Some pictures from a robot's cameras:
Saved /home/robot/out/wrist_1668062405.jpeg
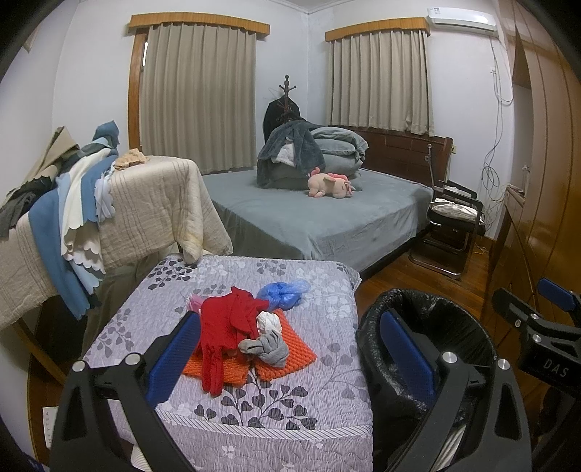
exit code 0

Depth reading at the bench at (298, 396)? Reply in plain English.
The depth is 0.30 meters.

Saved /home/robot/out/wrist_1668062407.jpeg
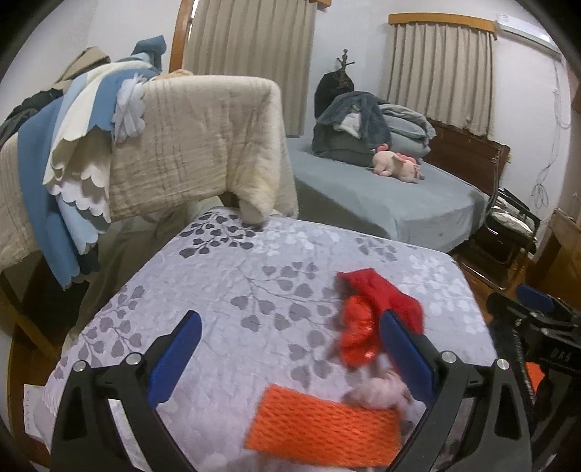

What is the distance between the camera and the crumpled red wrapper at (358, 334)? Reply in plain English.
0.21 meters from the camera.

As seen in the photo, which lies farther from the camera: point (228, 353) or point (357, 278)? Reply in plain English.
Point (357, 278).

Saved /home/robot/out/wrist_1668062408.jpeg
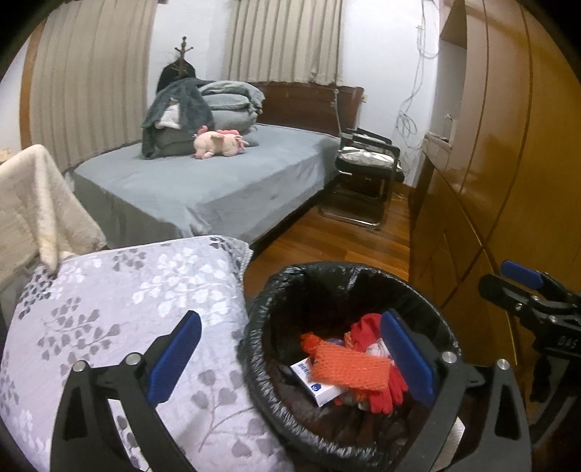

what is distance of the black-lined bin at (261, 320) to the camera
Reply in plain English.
Around 0.28 meters.

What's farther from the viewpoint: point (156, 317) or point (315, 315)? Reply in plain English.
The farther one is point (315, 315).

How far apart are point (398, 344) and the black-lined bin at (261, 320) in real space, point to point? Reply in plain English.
The distance is about 0.21 meters.

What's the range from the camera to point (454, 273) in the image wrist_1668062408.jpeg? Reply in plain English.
That's 0.57 meters.

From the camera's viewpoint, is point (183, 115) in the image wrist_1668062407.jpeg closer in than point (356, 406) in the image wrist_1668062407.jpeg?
nope

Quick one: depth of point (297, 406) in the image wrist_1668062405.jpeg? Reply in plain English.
0.28 meters.

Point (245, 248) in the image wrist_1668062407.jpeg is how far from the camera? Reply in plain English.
Point (245, 248) in the image wrist_1668062407.jpeg sits about 0.37 meters away.

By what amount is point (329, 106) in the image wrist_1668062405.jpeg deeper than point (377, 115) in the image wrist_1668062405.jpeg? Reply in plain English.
Point (329, 106) in the image wrist_1668062405.jpeg sits 0.44 meters further back.

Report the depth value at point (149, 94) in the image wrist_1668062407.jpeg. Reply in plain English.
That's 0.26 meters.

